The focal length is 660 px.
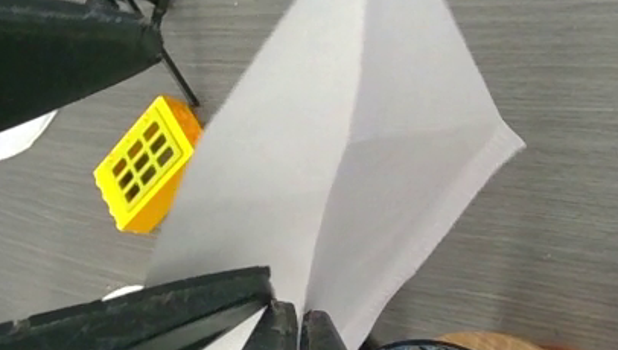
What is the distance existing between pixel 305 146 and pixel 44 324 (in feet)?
0.192

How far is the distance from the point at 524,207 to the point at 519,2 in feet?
0.435

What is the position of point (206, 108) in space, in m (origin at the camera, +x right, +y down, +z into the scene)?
(-0.085, -0.054, 0.558)

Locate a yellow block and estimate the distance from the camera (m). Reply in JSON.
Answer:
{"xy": [149, 160], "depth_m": 0.535}

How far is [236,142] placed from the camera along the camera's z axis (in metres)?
0.132

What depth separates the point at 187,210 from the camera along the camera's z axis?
138 millimetres

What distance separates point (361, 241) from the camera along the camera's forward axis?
147 millimetres

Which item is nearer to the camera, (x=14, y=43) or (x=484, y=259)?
(x=14, y=43)

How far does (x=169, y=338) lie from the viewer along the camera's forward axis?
11.6 cm

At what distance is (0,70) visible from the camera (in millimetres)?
143

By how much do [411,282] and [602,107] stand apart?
0.516 feet

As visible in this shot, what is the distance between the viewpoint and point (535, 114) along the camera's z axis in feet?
1.347

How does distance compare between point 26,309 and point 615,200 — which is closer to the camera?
point 615,200

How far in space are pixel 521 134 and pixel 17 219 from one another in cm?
50.6

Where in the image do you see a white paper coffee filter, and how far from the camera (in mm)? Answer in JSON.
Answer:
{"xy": [344, 160], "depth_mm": 134}

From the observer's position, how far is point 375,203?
14.5 cm

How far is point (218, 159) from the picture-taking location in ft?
0.437

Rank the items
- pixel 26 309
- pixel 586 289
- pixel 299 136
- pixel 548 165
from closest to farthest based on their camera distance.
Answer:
pixel 299 136, pixel 586 289, pixel 548 165, pixel 26 309

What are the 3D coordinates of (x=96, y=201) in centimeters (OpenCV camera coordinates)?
(-19.7, 2.5, 61.1)
